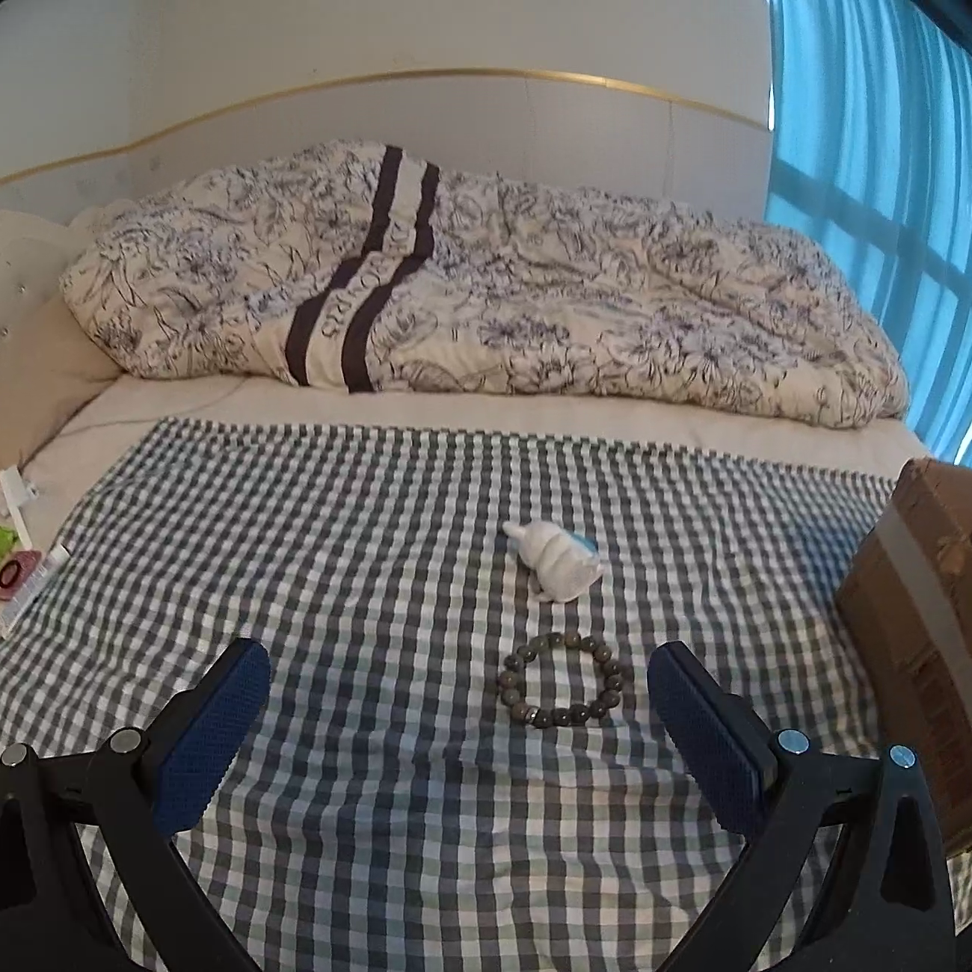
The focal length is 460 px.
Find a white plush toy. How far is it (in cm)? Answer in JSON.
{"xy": [564, 561], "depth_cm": 30.4}
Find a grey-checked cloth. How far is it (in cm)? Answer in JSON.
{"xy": [382, 825], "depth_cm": 20.5}
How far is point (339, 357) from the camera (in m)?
0.576
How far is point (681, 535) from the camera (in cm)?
37.4
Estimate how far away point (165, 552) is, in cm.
35.5
